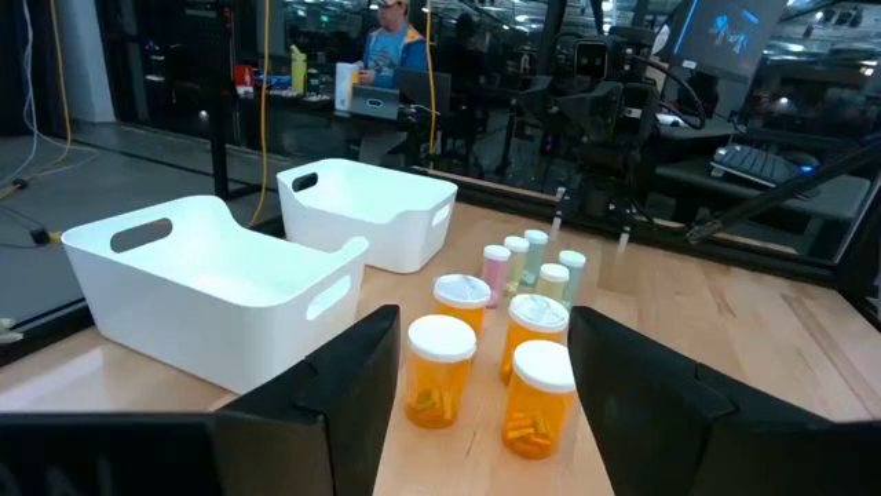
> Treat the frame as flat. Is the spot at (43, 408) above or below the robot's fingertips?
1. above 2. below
2
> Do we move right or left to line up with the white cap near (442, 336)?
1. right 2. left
2
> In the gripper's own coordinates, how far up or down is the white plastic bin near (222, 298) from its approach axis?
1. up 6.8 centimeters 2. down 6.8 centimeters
2
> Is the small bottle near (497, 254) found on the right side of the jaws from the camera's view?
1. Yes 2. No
1
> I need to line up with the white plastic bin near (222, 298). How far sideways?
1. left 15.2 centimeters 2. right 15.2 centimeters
1
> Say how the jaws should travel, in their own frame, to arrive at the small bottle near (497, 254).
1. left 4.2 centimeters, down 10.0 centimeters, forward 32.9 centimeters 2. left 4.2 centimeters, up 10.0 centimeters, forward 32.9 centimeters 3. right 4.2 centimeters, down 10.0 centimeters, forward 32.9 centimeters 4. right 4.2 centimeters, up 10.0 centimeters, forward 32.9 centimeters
3
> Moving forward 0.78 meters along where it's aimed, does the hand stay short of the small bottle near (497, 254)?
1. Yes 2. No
2
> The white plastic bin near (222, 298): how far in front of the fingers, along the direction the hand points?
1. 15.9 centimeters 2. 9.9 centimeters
1
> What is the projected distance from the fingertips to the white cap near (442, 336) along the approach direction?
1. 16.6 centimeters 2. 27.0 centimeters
1
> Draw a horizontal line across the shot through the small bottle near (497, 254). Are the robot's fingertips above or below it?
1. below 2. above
1
